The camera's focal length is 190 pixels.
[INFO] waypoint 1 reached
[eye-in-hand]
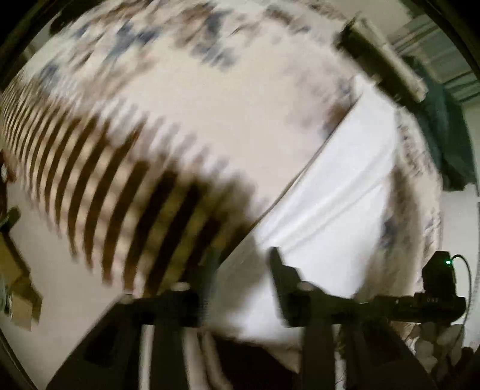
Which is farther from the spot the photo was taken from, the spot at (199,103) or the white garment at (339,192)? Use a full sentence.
Of the spot at (199,103) and the white garment at (339,192), the one farther from the camera is the white garment at (339,192).
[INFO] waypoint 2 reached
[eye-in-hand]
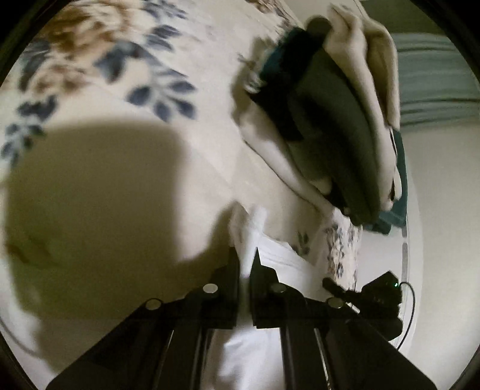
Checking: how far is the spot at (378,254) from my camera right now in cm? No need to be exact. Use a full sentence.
From the viewpoint of this photo, the spot at (378,254) is 85 centimetres away.
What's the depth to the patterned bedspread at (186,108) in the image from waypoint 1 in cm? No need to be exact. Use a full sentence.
The image puts the patterned bedspread at (186,108) in the image from waypoint 1 at a depth of 18 centimetres.
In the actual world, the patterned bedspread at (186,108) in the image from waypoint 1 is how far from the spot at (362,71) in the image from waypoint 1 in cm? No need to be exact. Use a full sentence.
The distance from the patterned bedspread at (186,108) in the image from waypoint 1 to the spot at (362,71) in the image from waypoint 1 is 56 centimetres.
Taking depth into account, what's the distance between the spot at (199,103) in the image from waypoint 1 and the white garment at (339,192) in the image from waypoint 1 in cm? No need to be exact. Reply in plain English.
Straight-line distance, the spot at (199,103) in the image from waypoint 1 to the white garment at (339,192) in the image from waypoint 1: 21 centimetres.
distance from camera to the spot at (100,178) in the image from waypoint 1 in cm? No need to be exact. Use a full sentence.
The camera depth at the spot at (100,178) in the image from waypoint 1 is 14 centimetres.
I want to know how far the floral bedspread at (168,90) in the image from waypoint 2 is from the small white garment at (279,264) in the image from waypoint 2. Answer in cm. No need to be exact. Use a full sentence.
The vector from the floral bedspread at (168,90) in the image from waypoint 2 to the small white garment at (279,264) in the image from waypoint 2 has a length of 18 centimetres.
